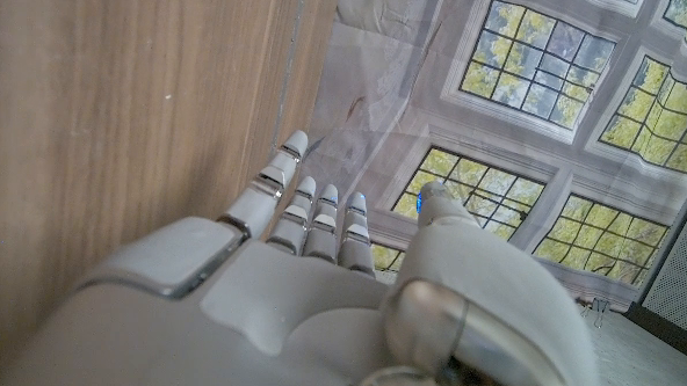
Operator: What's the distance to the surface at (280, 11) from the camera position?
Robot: roughly 246 mm
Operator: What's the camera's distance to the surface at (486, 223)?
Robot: roughly 619 mm
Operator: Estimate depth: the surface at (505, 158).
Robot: roughly 580 mm
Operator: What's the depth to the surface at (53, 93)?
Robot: roughly 80 mm
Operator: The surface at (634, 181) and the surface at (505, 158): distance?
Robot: roughly 320 mm
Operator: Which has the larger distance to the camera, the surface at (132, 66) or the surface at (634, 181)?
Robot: the surface at (634, 181)
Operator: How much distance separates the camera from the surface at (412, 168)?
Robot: roughly 584 mm
